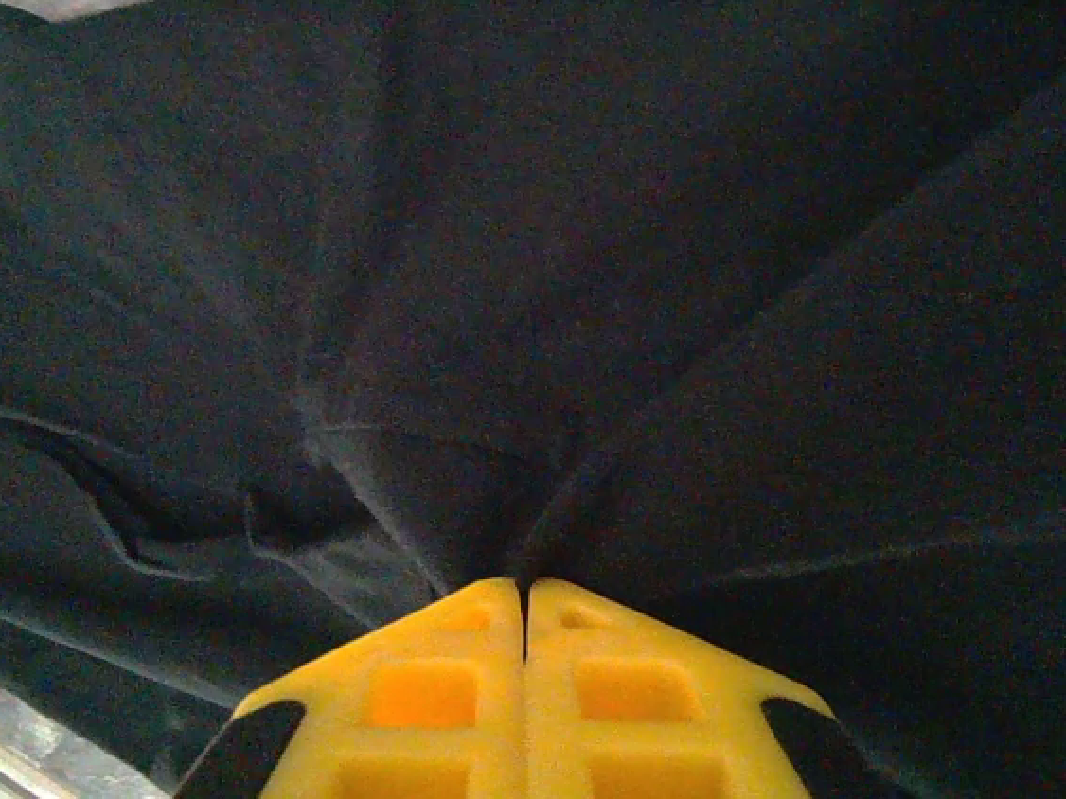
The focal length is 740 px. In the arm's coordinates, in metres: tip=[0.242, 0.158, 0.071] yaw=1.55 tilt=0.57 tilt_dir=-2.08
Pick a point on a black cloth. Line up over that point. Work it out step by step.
Black cloth: pixel (665, 267)
Where the gripper would land: (636, 510)
Error right in the image ~ -0.001 m
Error up in the image ~ 0.040 m
Image right, in the arm's axes = (cos(yaw), sin(yaw)) = (cos(1.55), sin(1.55)) = (0.021, 1.000)
Image up, in the arm's axes = (-sin(yaw), cos(yaw)) = (-1.000, 0.021)
Move = error right * image right + error up * image up = -0.001 * (0.021, 1.000) + 0.040 * (-1.000, 0.021) = (-0.040, 0.000) m
New position = tip + move = (0.242, 0.158) + (-0.040, 0.000) = (0.202, 0.158) m
Distance to move = sqrt((-0.040)**2 + 0.000**2) = 0.040 m
Lined up before the move (within 0.02 m)? 0.040 >= 0.02, so no
